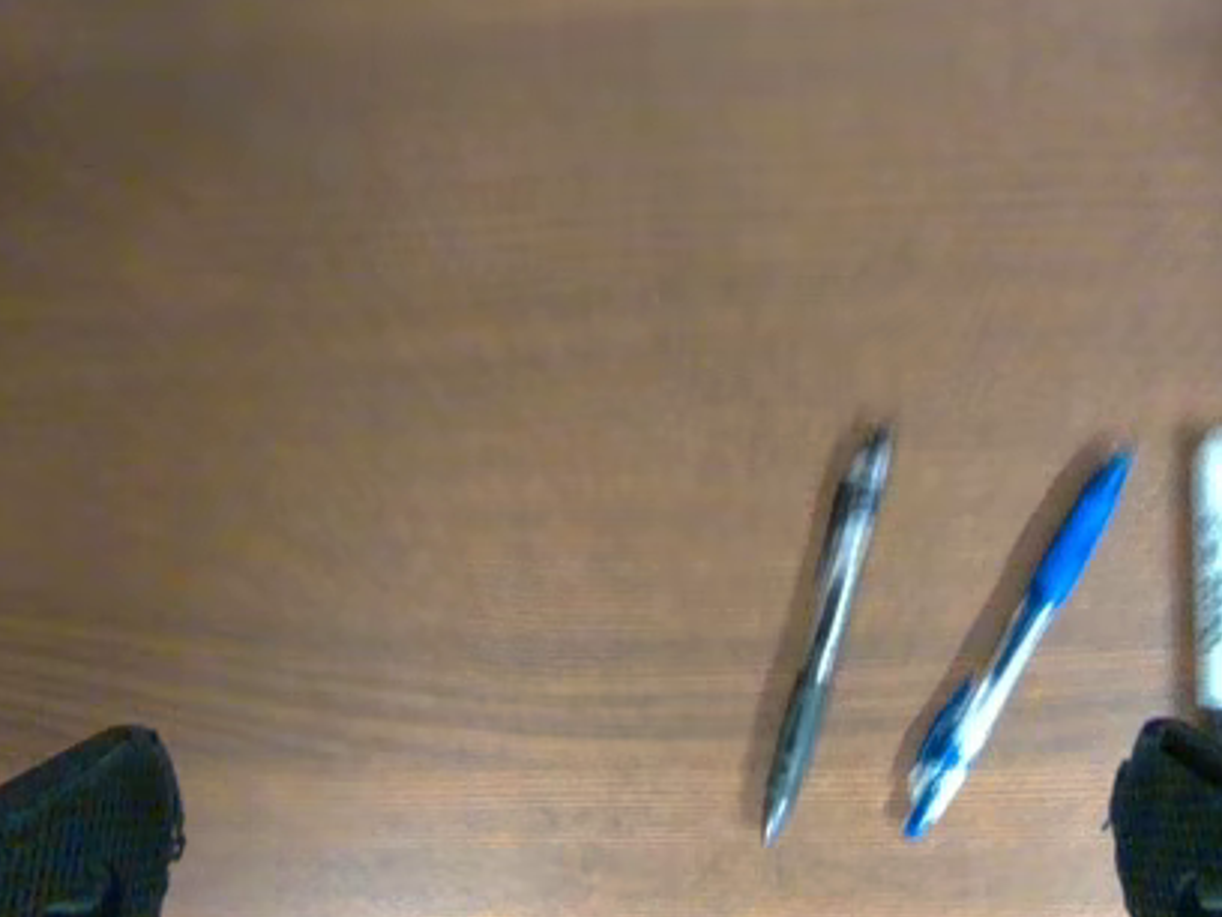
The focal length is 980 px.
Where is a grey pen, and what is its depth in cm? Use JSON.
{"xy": [861, 486], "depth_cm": 32.3}
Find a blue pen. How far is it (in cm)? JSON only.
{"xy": [962, 726], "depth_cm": 31.2}
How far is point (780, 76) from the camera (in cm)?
34.6
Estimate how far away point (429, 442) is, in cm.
34.8
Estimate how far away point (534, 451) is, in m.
0.343
